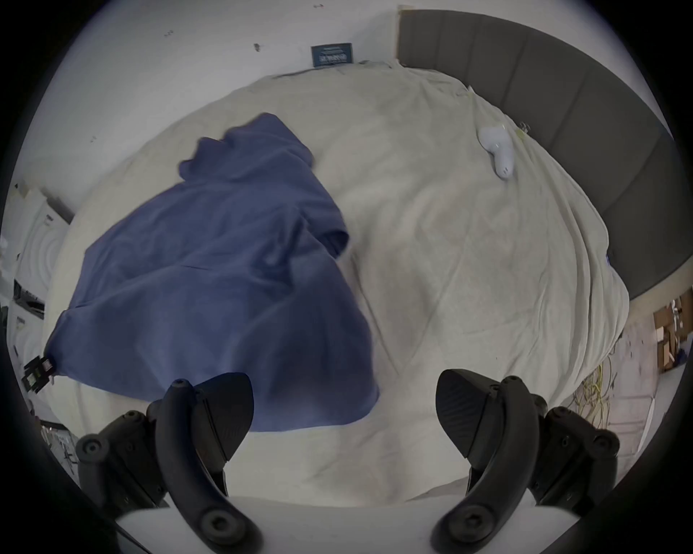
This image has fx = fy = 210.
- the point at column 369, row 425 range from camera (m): 0.138
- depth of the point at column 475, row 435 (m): 0.068
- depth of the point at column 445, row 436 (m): 0.128
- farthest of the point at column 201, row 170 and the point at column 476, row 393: point at column 201, row 170
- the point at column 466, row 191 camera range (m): 0.213
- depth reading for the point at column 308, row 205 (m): 0.189
